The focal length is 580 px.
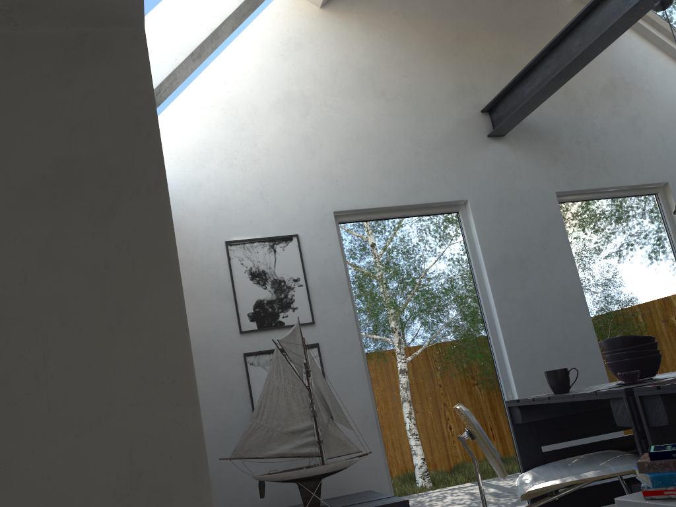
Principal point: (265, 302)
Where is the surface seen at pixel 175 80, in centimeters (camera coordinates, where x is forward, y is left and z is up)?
(275, 42, 106)

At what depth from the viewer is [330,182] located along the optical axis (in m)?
3.80

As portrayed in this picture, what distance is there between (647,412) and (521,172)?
2.46 metres

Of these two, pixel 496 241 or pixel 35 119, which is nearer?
pixel 35 119

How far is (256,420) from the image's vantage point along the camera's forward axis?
9.57ft

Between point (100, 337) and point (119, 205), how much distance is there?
0.38 meters

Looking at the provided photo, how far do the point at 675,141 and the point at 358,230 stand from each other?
8.85 feet

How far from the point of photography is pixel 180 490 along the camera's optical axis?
151 centimetres

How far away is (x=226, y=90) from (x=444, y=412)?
2.52 meters

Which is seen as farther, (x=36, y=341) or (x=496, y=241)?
(x=496, y=241)

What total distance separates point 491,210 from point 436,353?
109 centimetres

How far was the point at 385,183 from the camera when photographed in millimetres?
3873

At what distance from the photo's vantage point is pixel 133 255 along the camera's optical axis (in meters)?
1.62

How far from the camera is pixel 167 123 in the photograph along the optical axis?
12.1 feet

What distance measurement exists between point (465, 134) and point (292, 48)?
1.35 meters

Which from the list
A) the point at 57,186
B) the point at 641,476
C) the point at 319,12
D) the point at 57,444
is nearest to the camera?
the point at 57,444

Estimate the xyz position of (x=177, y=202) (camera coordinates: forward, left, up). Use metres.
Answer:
(3.57, 0.54, 0.62)

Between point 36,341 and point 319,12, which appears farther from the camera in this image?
point 319,12

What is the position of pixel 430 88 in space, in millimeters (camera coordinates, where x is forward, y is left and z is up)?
(4112, -1180, 1529)

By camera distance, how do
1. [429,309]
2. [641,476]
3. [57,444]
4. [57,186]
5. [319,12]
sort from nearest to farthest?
[57,444] < [57,186] < [641,476] < [429,309] < [319,12]

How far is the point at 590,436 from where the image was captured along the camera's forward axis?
2.91 metres

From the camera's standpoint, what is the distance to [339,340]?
11.7 feet

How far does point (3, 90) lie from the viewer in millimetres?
1660
